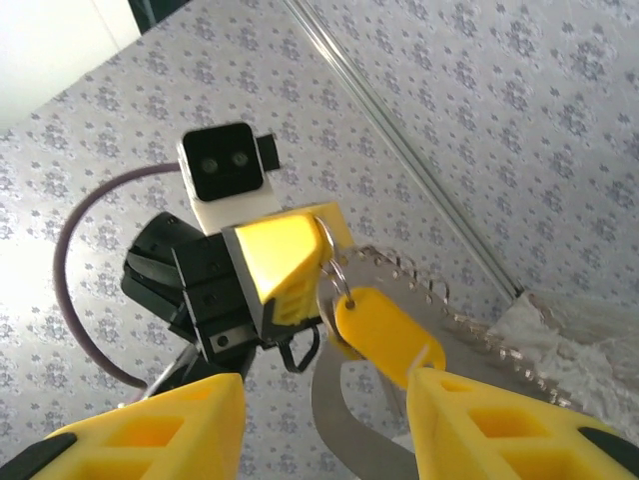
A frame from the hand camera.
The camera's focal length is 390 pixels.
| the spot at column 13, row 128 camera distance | 27.2 in |
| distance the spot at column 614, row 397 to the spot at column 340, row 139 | 25.8 in |
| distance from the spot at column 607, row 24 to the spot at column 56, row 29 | 106.7 in |
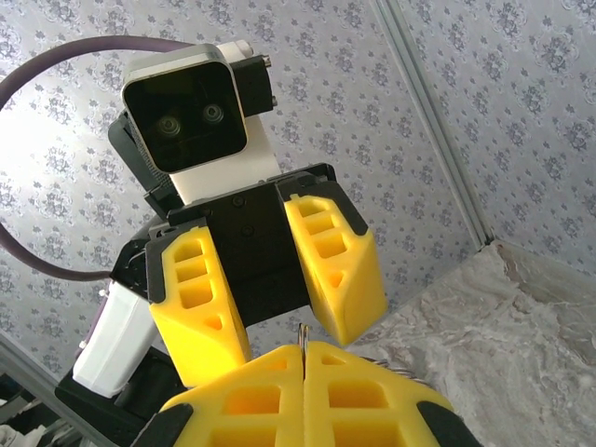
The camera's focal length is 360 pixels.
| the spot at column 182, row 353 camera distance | 4.6 in |
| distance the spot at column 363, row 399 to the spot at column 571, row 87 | 24.3 in |
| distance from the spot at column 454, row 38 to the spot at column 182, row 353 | 28.4 in |
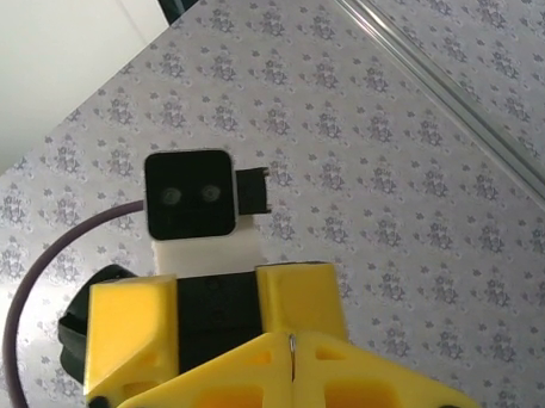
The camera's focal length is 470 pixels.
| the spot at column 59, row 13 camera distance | 86.9 in |
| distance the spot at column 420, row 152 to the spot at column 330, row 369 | 29.5 in |
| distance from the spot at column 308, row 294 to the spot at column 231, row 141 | 25.6 in |
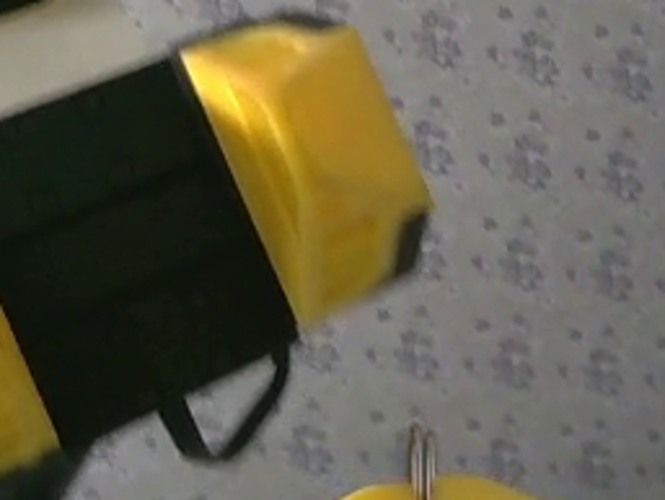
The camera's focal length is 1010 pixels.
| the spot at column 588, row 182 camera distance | 33.4 in |
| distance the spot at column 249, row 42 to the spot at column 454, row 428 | 28.5 in |
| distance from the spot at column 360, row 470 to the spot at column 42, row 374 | 27.0 in |
